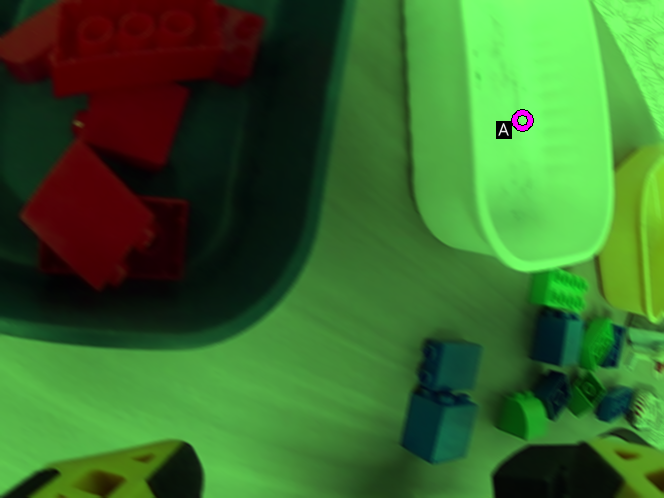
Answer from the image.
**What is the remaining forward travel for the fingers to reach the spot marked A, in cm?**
28.1 cm

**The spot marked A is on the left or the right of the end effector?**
right

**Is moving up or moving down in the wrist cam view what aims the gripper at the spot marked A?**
up

